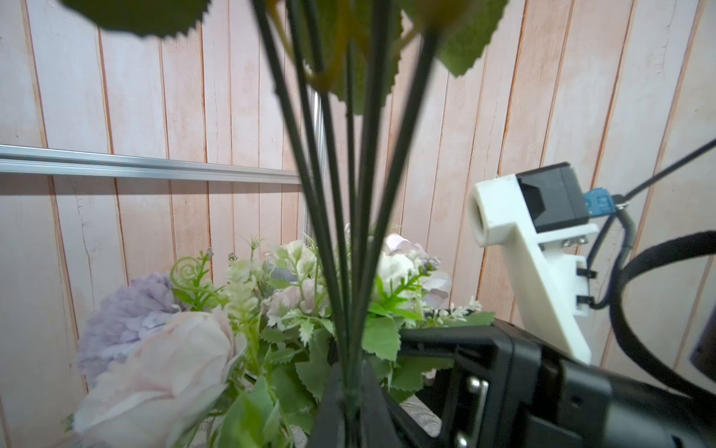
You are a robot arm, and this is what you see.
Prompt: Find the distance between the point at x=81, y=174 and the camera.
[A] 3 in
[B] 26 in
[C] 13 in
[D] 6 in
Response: [C]

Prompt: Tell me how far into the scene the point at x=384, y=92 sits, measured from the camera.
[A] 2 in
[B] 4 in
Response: [A]

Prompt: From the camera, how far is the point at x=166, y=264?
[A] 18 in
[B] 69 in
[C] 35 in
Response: [A]

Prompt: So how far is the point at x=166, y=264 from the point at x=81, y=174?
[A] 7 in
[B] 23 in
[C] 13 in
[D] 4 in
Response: [A]

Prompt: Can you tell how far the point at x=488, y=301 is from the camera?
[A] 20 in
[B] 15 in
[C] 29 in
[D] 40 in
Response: [A]

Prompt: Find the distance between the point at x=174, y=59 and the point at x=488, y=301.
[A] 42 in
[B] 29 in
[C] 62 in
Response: [B]

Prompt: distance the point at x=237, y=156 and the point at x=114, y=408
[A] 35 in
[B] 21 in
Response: [B]

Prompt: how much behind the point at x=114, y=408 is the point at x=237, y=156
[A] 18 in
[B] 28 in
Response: [A]

